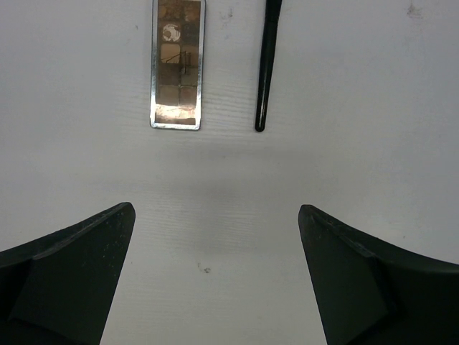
Scanning the camera image from right to left, does the palette show up later than the gripper?
yes

In the camera view, which side of the palette, left or right, faces away from the gripper?
left

